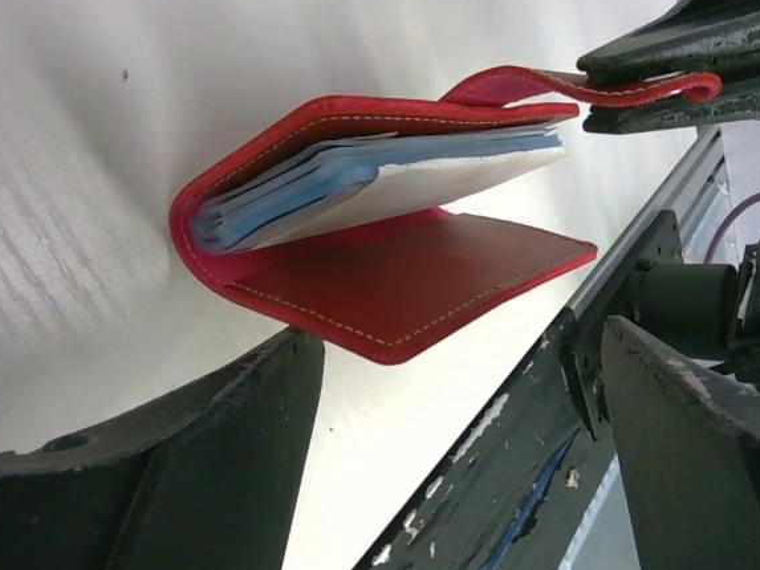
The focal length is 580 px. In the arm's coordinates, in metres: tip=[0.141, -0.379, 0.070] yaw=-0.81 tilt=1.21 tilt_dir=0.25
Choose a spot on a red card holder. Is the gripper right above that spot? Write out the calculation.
Red card holder: at (382, 284)
Going straight down, the gripper lands at: (309, 327)
Error right in the image ≈ -0.019 m (as if seen from straight overhead; perspective puts the point's pixel right of the landing spot)
Error up in the image ≈ 0.012 m
Image right, in the arm's axes = (cos(yaw), sin(yaw)) = (cos(-0.81), sin(-0.81)) = (0.689, -0.724)
Image up, in the arm's axes = (-sin(yaw), cos(yaw)) = (0.724, 0.689)
Move = error right × image right + error up × image up = -0.019 × (0.689, -0.724) + 0.012 × (0.724, 0.689) = (-0.004, 0.022) m
New position = tip + move = (0.141, -0.379) + (-0.004, 0.022) = (0.137, -0.357) m
Length of the move = √((-0.004)² + 0.022²) = 0.022 m
Lined up (within 0.02 m)? 0.022 ≥ 0.02, so no
